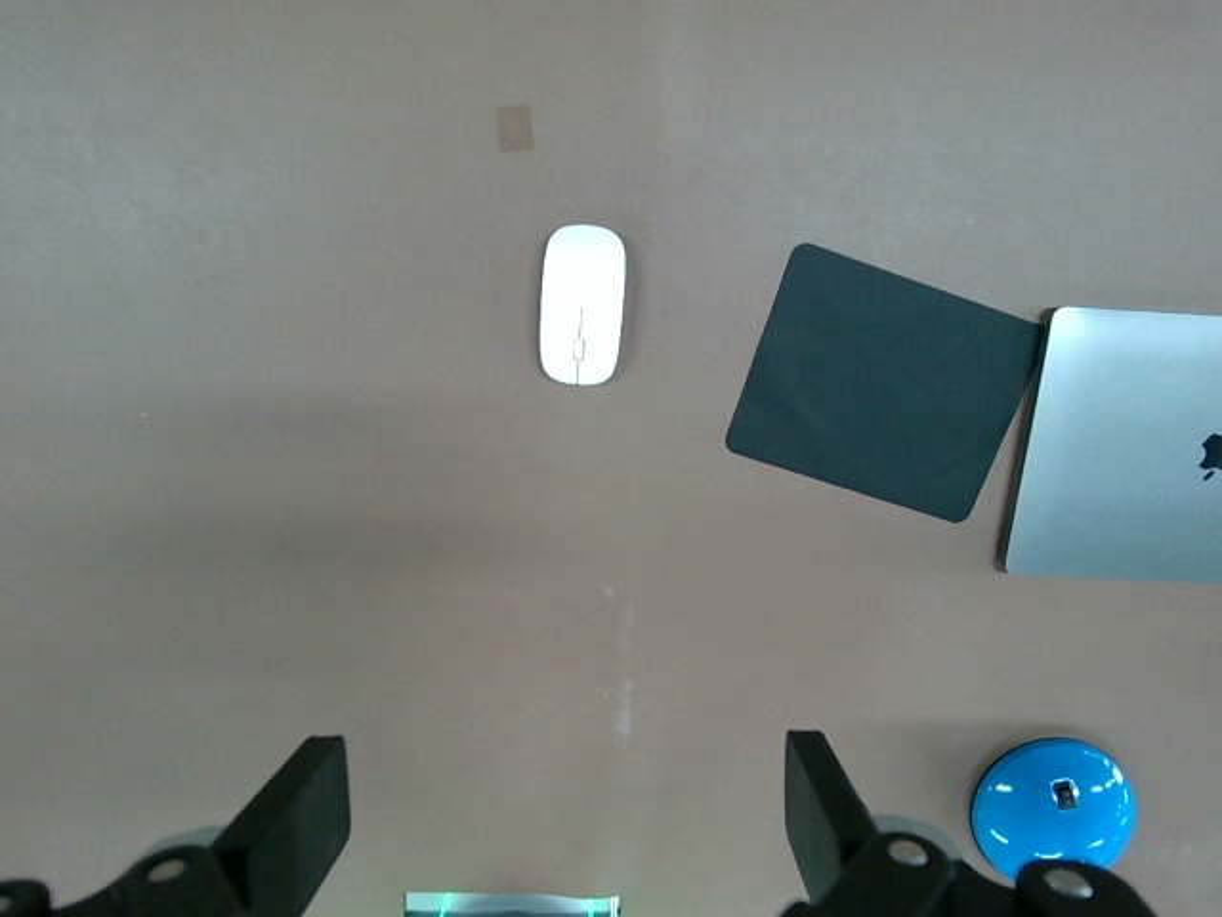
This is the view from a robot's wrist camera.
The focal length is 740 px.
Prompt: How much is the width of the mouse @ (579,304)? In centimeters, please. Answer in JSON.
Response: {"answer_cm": 5.9}

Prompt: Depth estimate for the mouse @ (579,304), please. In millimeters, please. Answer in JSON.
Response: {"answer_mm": 523}

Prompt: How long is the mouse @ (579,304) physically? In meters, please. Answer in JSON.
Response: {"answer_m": 0.113}

